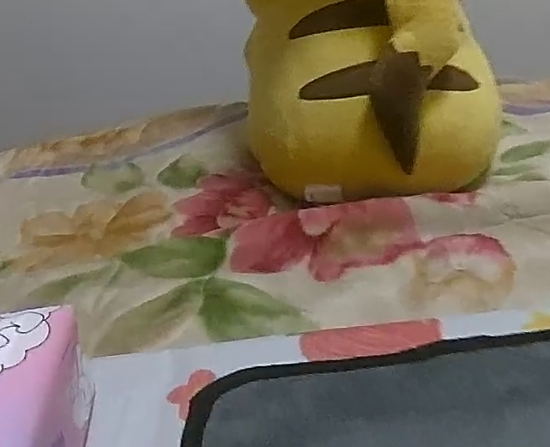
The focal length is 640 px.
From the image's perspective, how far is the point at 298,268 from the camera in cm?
45.3

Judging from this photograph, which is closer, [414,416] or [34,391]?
[34,391]

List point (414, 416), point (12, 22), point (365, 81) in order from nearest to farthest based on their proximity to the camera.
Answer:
point (414, 416) < point (365, 81) < point (12, 22)

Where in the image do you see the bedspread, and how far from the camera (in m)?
(385, 246), 0.471 m

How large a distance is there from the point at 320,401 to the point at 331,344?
0.184 feet

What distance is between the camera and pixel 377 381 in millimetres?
288

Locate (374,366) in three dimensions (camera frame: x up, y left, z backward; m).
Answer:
(-0.069, -0.048, -0.302)

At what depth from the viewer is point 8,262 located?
1.734 feet

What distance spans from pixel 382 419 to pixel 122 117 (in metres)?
1.40

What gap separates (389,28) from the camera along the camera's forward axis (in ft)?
1.65

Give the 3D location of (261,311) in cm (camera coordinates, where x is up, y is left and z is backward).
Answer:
(-5.7, 0.9, -41.0)

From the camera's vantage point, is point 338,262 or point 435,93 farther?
point 435,93

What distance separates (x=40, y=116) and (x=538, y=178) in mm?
1278

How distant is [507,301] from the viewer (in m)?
0.39

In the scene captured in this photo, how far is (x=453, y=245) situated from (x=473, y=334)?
14.8 cm

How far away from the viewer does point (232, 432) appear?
263 mm

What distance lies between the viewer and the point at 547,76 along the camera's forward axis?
63.16 inches

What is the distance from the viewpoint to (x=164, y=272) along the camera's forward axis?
47.2 centimetres
